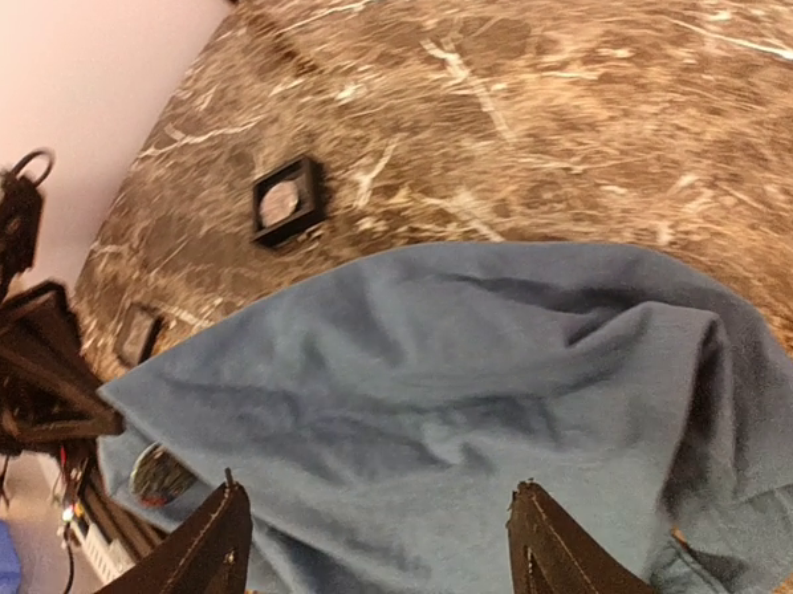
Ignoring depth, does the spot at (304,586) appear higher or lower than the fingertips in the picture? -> lower
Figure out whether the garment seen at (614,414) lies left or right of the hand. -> right
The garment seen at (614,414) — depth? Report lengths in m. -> 0.193 meters
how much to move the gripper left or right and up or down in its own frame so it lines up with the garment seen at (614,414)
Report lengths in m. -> 0.112 meters right; 0.055 meters down
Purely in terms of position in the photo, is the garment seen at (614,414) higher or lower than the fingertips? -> higher
